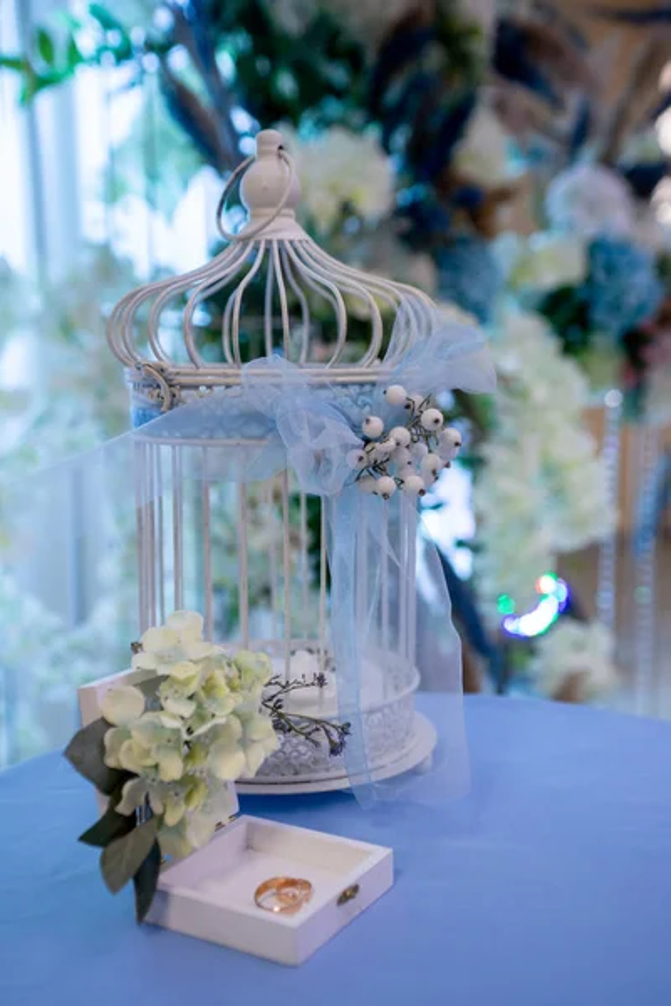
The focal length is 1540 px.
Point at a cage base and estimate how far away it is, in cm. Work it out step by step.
Location: (341, 782)
Edges: (239, 792), (436, 741)
Apparent span = √((436 - 239)² + (792 - 741)²) = 203 px
Real span ≈ 10.8 cm
Depth = focal length · real span / apparent span = 1540 · 10.8 / 203 = 81.9 cm
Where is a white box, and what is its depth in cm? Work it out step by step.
Location: (257, 860)
Edges: (155, 901), (393, 874)
Apparent span = √((393 - 155)² + (901 - 874)²) = 240 px
Real span ≈ 10.9 cm
Depth = focal length · real span / apparent span = 1540 · 10.9 / 240 = 69.9 cm
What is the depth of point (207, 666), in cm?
68.4
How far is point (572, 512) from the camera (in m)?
1.183
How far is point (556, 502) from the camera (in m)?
1.189
